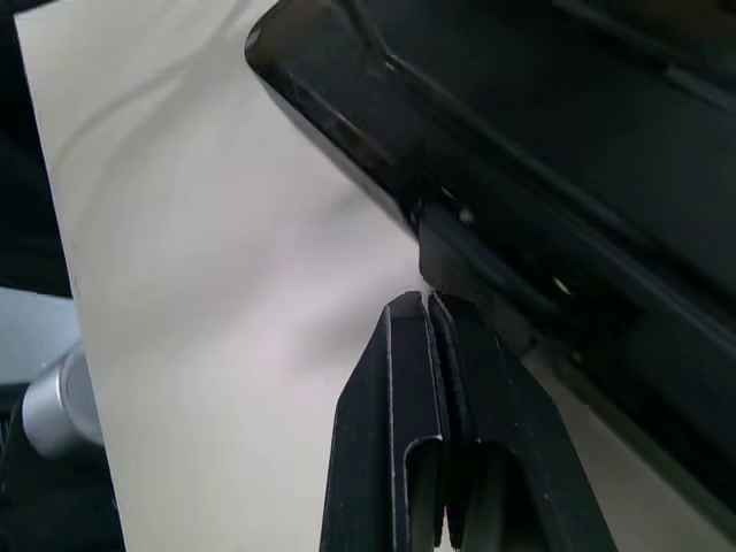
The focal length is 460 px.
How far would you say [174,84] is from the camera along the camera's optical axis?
0.191 metres

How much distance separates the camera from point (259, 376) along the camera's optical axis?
13.0 centimetres

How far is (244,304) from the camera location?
140 mm

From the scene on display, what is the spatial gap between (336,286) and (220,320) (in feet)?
0.130

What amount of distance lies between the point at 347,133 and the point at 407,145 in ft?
0.047

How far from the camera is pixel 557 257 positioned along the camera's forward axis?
0.074 meters

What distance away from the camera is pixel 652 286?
0.232 ft

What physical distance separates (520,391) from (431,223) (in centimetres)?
3.5

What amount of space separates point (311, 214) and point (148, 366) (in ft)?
0.232

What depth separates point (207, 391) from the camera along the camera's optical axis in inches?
5.27

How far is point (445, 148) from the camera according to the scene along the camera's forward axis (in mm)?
85

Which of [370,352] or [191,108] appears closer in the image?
[370,352]

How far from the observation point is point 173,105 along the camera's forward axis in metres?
0.186

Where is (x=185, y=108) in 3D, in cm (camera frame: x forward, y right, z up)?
(18.3, -7.1, 6.8)

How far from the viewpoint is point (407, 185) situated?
8.8 cm

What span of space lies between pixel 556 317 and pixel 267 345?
0.085 meters

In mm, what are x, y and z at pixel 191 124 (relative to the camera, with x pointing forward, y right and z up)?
(178, -67, 60)

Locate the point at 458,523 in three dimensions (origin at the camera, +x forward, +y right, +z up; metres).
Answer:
(0.063, 0.013, -0.035)

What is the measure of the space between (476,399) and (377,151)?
53mm

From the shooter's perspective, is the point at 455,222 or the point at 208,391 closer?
the point at 455,222

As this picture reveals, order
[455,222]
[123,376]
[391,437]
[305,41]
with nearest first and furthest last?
[391,437], [455,222], [305,41], [123,376]

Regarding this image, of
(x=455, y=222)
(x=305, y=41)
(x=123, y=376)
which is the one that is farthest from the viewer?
(x=123, y=376)

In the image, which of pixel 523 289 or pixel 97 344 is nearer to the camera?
pixel 523 289
